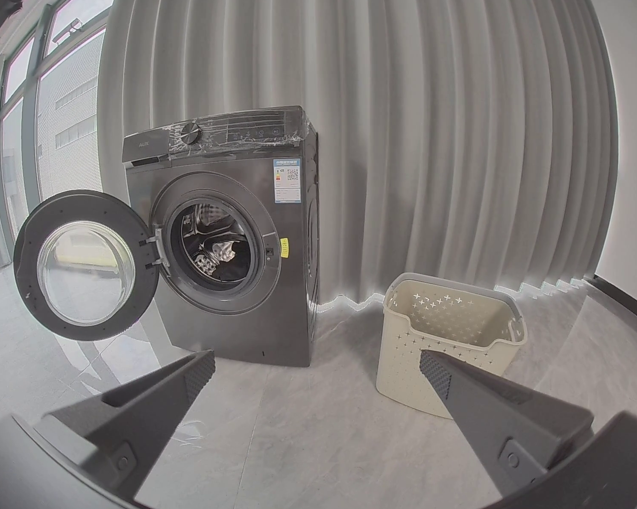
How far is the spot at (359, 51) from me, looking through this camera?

The depth is 70.6 cm.

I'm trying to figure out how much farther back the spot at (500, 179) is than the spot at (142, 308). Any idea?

It's 28.6 cm deeper.

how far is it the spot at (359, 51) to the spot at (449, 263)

approx 108.7 cm

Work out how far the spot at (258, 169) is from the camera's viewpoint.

51.6 cm from the camera.

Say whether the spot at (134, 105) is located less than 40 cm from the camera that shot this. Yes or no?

no

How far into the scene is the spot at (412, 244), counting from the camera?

101.3 cm.

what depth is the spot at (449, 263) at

105.5 cm or so.

